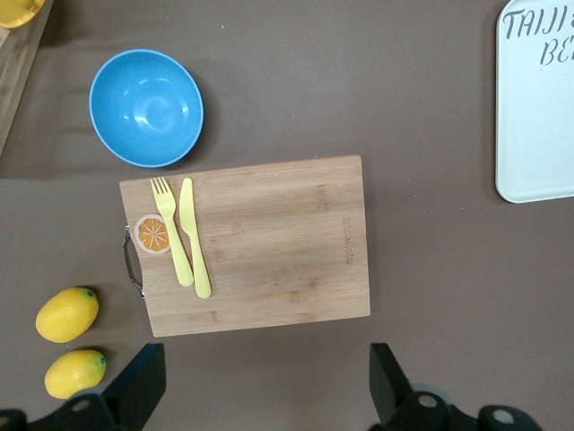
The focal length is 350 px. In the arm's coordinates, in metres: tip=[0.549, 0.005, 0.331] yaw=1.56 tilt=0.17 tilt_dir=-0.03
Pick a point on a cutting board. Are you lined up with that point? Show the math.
Cutting board: pixel (282, 224)
Going straight down, the gripper lands at: (282, 204)
Error right in the picture ≈ -0.002 m
Error up in the picture ≈ -0.029 m
Picture right, in the arm's axes = (cos(yaw), sin(yaw)) = (cos(1.56), sin(1.56)) = (0.011, 1.000)
Picture up, in the arm's axes = (-sin(yaw), cos(yaw)) = (-1.000, 0.011)
Move = error right * picture right + error up * picture up = -0.002 * (0.011, 1.000) + (-0.029) * (-1.000, 0.011) = (0.029, -0.002) m
Goal = tip + move = (0.549, 0.005) + (0.029, -0.002) = (0.578, 0.003) m
Length of the move = sqrt(0.029^2 + (-0.002)^2) = 0.029 m
Lined up (within 0.02 m)? 0.029 >= 0.02, so no
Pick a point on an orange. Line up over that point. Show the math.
Orange: pixel (152, 240)
Going straight down, the gripper lands at: (282, 204)
Error right in the picture ≈ -0.182 m
Error up in the picture ≈ -0.046 m
Picture right, in the arm's axes = (cos(yaw), sin(yaw)) = (cos(1.56), sin(1.56)) = (0.011, 1.000)
Picture up, in the arm's axes = (-sin(yaw), cos(yaw)) = (-1.000, 0.011)
Move = error right * picture right + error up * picture up = -0.182 * (0.011, 1.000) + (-0.046) * (-1.000, 0.011) = (0.044, -0.183) m
Goal = tip + move = (0.549, 0.005) + (0.044, -0.183) = (0.593, -0.178) m
Length of the move = sqrt(0.044^2 + (-0.183)^2) = 0.188 m
Lined up to begin with (within 0.02 m)? 0.188 >= 0.02, so no
